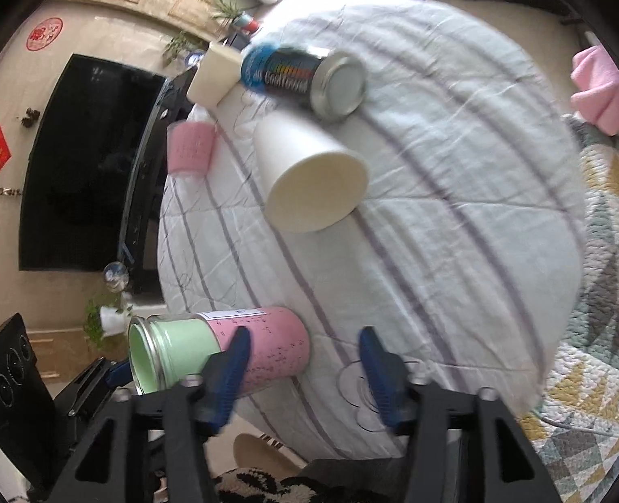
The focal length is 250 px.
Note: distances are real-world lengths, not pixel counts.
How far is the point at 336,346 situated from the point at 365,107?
19.8cm

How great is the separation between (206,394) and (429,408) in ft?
0.24

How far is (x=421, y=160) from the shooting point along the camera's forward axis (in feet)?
0.51

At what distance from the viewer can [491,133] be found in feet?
0.41

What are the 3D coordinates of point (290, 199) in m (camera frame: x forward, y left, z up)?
(0.153, 0.012, 0.032)

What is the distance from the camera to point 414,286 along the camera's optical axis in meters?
0.15

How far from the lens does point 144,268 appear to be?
60.03 inches

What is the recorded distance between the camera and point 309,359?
0.20 metres

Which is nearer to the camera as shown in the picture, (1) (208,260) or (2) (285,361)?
(2) (285,361)

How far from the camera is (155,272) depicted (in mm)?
1645

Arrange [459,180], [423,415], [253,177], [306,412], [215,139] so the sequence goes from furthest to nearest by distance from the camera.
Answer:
[215,139] → [253,177] → [306,412] → [459,180] → [423,415]

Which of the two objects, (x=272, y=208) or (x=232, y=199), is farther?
(x=232, y=199)

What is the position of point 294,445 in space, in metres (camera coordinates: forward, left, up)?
(0.201, 0.015, -0.199)

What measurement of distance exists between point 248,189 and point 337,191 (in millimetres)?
126

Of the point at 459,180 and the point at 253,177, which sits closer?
the point at 459,180

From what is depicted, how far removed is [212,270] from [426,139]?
25.8cm

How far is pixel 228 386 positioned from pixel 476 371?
15.1 centimetres

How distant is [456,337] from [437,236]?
67mm

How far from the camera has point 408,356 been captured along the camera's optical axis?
15.1cm

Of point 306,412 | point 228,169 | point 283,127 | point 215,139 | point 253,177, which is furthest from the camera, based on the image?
point 215,139

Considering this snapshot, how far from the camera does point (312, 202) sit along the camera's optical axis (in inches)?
6.51

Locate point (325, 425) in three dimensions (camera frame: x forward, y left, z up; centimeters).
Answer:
(18.0, -1.5, -15.1)

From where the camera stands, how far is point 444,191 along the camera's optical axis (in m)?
0.15
